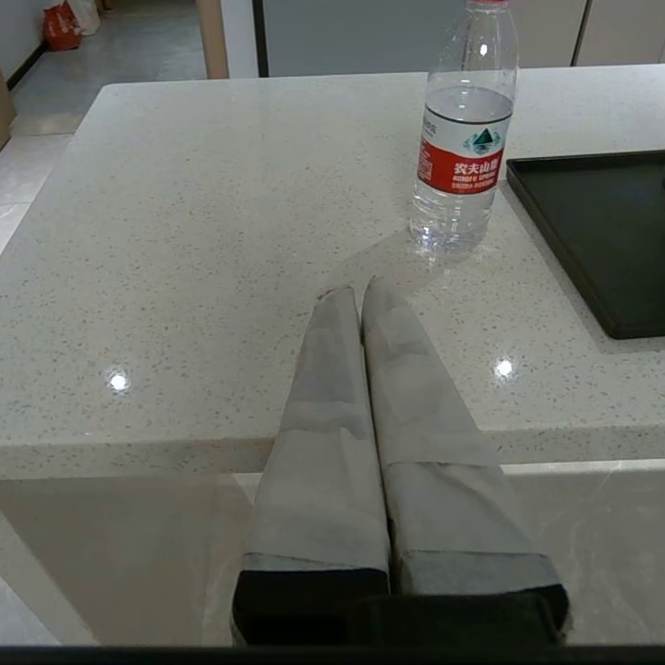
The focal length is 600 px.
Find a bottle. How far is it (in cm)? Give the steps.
Pixel: (473, 77)
Opposite edges: (423, 119), (506, 130)
Span in pixels = sqrt((506 - 423)**2 + (130 - 119)**2) = 84 px
Physical span ~ 5.9 cm
Depth = focal length * physical span / span in pixels = 600 * 5.9 / 84 = 42.1 cm
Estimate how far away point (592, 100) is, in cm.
70.3
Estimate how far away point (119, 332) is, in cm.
44.0
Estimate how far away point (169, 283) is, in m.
0.481
